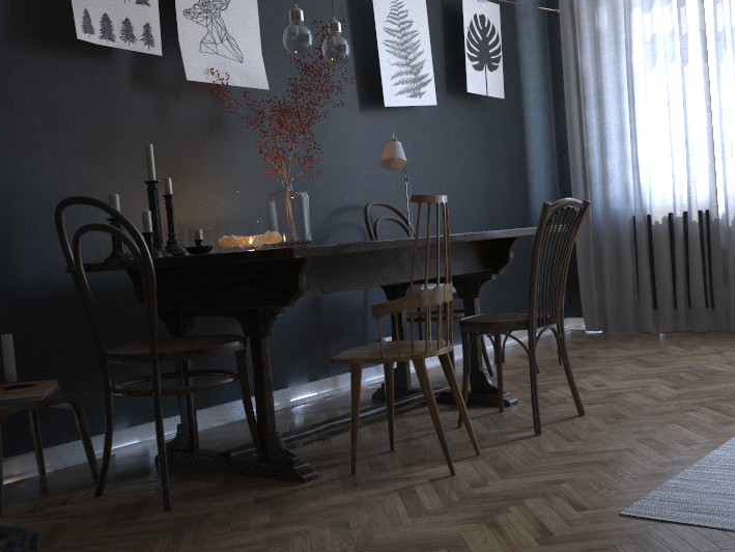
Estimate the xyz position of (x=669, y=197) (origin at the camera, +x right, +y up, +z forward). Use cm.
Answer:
(187, 48, 566)

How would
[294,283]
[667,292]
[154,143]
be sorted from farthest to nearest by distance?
[667,292]
[154,143]
[294,283]

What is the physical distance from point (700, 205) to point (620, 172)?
0.54m

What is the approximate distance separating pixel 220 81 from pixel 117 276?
3.04ft

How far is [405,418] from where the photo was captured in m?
3.68

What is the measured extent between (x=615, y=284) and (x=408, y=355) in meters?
3.51

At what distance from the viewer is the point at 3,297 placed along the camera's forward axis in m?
3.22

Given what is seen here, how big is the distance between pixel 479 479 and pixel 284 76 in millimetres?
2342

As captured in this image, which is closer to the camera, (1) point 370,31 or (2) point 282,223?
(2) point 282,223

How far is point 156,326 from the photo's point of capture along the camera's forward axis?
2.66 meters

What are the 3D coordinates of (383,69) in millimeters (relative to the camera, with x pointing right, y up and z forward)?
(81, 1059, 4722)

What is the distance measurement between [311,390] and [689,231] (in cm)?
264

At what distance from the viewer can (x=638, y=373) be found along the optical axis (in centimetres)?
430

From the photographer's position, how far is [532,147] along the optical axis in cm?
604

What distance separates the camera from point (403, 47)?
4.86 metres

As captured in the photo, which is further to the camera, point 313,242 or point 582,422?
point 313,242

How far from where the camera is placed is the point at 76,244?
9.13 feet

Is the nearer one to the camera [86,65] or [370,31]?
[86,65]

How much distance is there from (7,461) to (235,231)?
137cm

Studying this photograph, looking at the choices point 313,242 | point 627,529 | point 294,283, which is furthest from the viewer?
point 313,242

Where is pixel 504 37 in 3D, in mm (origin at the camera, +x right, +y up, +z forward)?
(868, 1507, 5824)

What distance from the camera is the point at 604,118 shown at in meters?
5.88

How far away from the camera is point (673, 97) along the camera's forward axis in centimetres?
556
